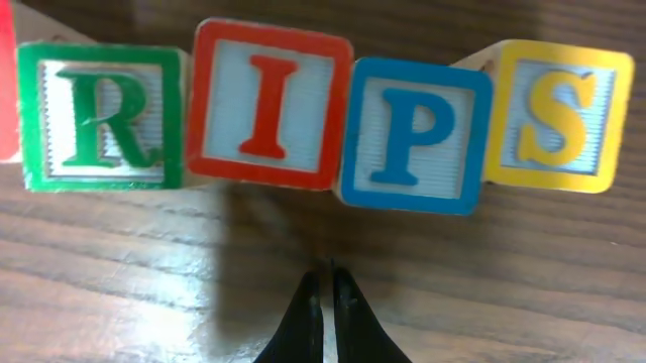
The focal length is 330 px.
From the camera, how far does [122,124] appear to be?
0.204 ft

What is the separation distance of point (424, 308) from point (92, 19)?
0.127 meters

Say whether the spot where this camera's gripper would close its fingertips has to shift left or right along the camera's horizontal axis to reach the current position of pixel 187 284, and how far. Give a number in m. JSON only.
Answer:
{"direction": "left", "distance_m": 0.039}

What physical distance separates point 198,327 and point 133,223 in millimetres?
37

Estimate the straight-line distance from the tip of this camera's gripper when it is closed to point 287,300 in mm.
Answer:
11

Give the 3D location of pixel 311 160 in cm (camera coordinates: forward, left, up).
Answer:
(6.5, 0.2, 0.4)

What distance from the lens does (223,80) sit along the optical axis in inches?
2.47

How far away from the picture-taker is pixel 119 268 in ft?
0.312

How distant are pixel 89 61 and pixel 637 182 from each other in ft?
0.498

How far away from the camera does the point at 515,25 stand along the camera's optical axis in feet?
0.313

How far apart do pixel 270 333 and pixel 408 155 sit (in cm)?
7.0

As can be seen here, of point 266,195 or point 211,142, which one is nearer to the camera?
point 211,142

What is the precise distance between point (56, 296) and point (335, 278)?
82mm

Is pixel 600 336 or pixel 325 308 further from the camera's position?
pixel 600 336

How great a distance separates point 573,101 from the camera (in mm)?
68

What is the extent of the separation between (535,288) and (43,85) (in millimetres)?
139

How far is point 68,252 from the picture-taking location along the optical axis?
9.4 cm

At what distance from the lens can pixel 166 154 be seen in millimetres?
63

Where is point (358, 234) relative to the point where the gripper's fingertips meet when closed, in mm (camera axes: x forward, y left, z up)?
(4, -12, 18)

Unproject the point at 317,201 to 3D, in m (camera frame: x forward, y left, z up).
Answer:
(0.097, 0.001, -0.006)

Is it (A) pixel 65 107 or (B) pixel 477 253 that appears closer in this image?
(A) pixel 65 107

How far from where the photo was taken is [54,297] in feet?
0.311

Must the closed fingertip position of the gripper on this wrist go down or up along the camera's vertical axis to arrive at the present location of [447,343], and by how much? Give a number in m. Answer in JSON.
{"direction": "down", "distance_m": 0.018}

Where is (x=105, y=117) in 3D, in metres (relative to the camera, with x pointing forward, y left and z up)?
(0.062, 0.041, 0.012)

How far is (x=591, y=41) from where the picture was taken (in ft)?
0.320
